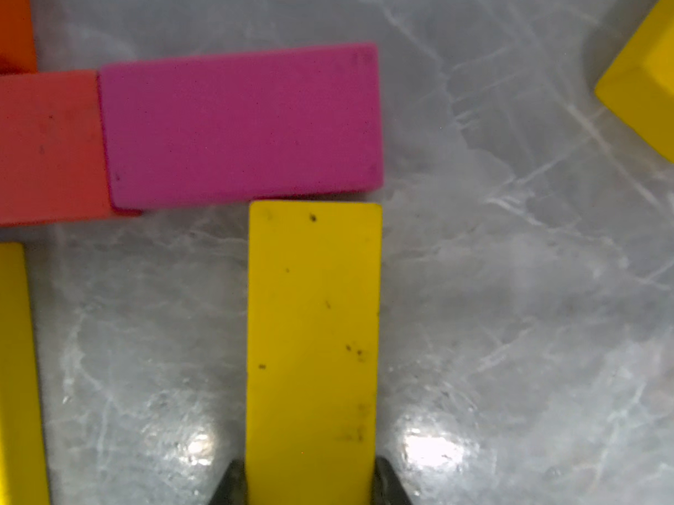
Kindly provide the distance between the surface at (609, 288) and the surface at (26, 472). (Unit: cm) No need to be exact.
about 16 cm
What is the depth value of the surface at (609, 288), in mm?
about 101 mm
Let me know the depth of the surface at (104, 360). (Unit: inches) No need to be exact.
about 4 in
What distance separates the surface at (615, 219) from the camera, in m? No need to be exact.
about 0.10 m
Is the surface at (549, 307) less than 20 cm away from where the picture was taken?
yes
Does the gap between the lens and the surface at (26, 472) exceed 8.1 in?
no
